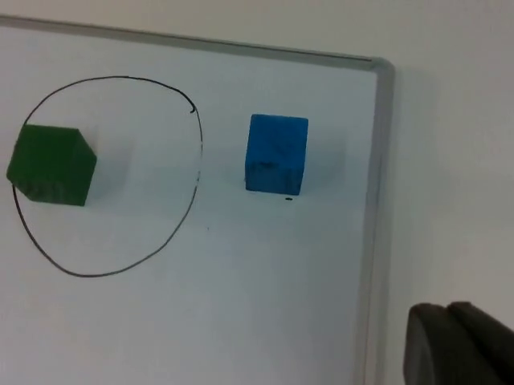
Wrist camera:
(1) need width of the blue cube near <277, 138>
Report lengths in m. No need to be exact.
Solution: 0.05 m
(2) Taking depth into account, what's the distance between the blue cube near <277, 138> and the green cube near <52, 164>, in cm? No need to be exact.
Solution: 18 cm
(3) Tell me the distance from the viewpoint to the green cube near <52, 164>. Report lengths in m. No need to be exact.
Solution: 0.40 m
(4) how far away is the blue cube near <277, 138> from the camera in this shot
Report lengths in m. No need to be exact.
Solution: 0.40 m
